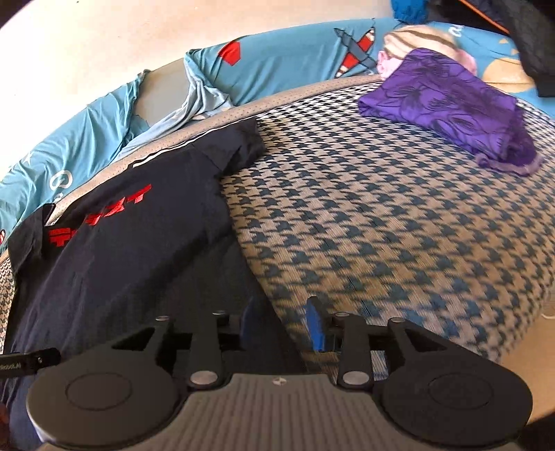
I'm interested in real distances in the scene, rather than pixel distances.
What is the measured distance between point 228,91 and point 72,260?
1.393 ft

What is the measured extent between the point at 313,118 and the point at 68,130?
52.0cm

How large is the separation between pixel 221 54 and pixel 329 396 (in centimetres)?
57.7

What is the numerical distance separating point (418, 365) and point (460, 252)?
158 millimetres

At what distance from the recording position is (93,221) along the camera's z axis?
1.083 ft

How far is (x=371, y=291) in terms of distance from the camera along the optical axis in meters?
0.169

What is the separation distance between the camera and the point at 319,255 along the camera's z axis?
202 mm

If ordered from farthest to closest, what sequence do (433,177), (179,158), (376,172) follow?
(179,158), (376,172), (433,177)

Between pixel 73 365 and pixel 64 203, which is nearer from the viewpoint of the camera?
pixel 73 365

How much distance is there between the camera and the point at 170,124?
1.443ft

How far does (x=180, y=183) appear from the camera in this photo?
32.3 cm

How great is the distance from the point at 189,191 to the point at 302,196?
0.140 metres

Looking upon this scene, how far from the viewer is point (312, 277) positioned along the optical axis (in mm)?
189

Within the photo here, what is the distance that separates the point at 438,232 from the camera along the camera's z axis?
0.186 meters

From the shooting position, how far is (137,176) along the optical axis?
0.375m

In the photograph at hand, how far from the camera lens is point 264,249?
0.222m

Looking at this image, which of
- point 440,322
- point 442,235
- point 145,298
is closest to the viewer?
point 440,322

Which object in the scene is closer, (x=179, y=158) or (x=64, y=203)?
(x=179, y=158)

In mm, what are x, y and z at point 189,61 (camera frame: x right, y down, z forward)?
(-182, -365, 412)

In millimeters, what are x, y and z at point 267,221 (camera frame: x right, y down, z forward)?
(-11, -19, 247)

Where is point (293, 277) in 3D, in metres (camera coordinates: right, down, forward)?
(0.011, 0.027, 0.194)

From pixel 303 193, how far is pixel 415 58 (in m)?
0.369

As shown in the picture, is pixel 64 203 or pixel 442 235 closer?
pixel 442 235
